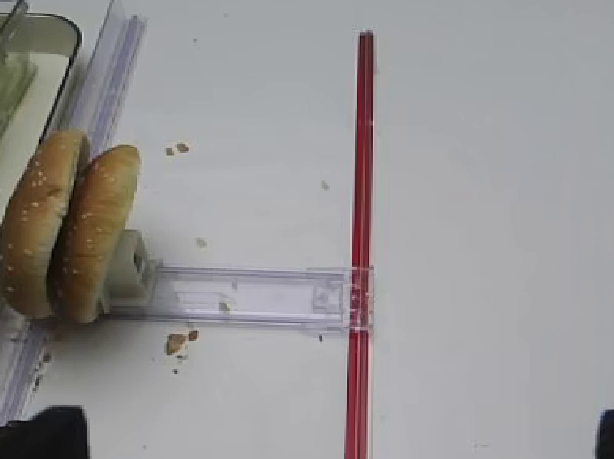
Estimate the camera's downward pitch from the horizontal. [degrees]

About 51°

